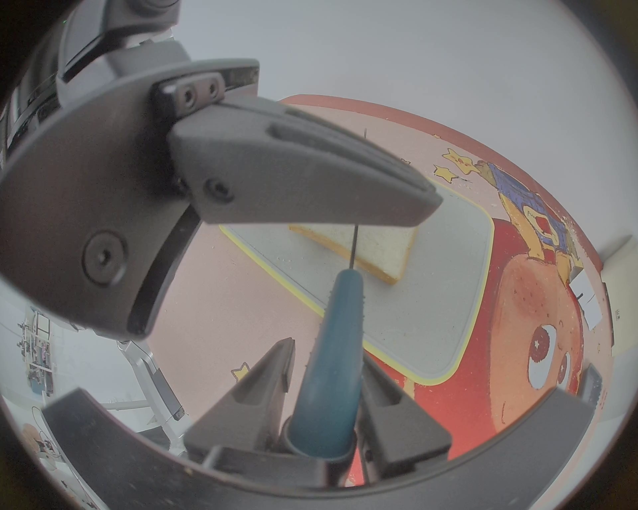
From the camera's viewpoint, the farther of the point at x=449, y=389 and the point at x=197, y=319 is the point at x=197, y=319.
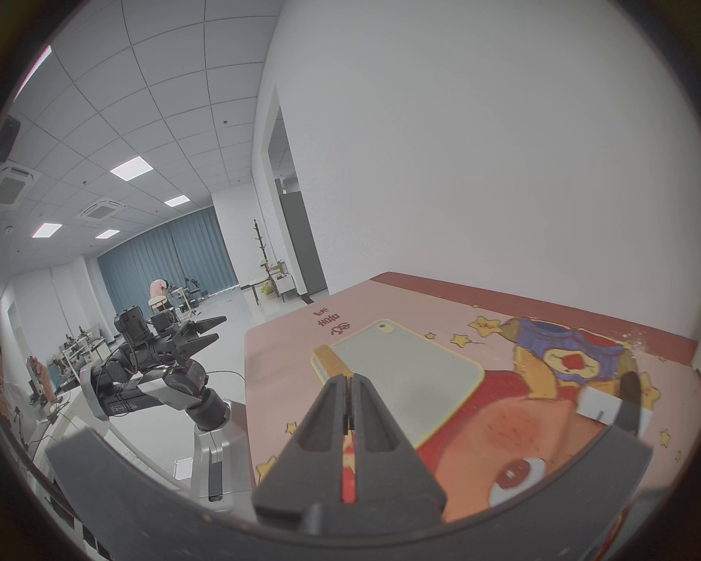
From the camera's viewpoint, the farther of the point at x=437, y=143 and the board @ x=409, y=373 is the point at x=437, y=143.
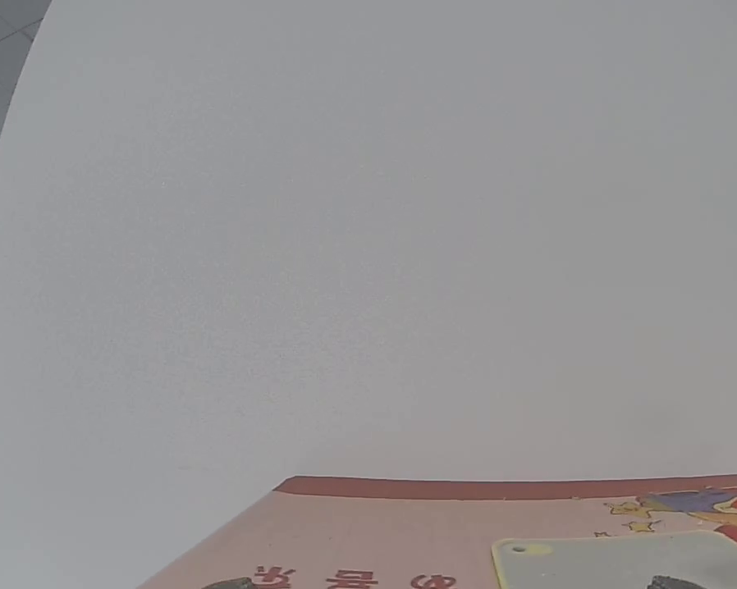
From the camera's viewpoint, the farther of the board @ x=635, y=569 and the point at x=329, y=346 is the point at x=329, y=346.
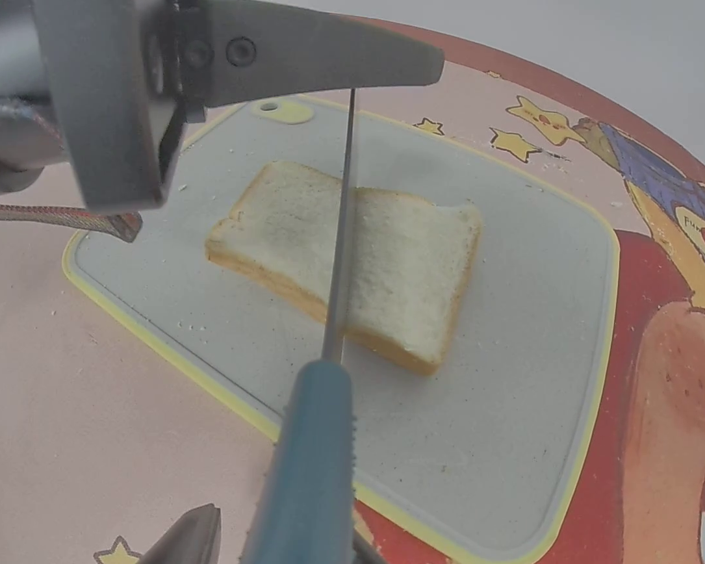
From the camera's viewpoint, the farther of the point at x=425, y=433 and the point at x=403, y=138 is the point at x=403, y=138.
